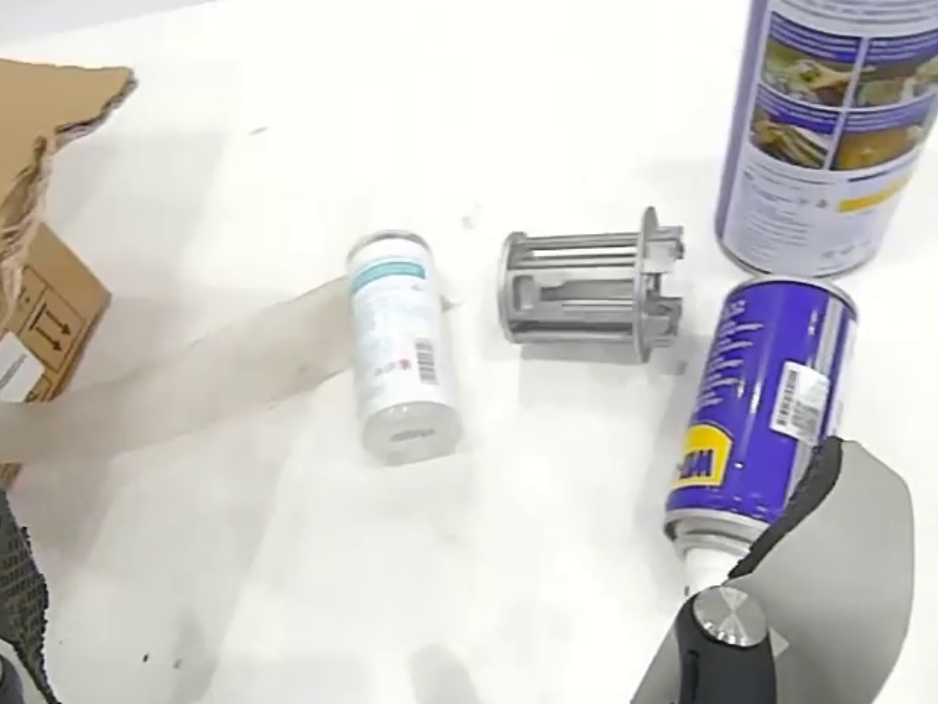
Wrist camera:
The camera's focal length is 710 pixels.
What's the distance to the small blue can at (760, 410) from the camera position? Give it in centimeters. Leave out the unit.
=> 21
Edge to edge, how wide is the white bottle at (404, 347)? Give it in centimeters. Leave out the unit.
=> 4
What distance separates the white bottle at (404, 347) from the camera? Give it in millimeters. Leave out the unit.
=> 279
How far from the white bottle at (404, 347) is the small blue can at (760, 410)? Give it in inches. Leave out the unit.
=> 5
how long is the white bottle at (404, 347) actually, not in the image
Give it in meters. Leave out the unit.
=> 0.10
